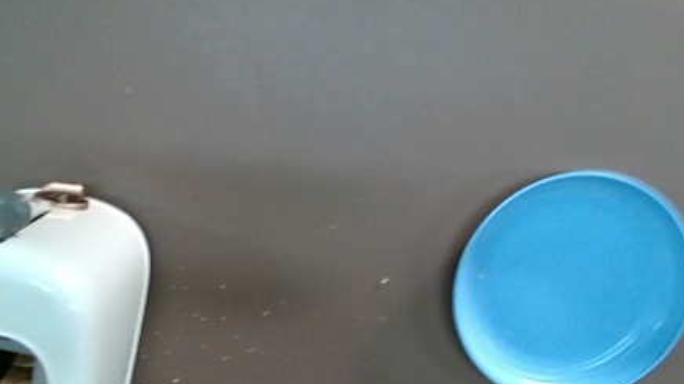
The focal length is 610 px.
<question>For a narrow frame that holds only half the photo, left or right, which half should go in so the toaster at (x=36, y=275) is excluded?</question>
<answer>right</answer>
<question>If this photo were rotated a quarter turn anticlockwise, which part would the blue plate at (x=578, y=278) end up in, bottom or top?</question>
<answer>top</answer>
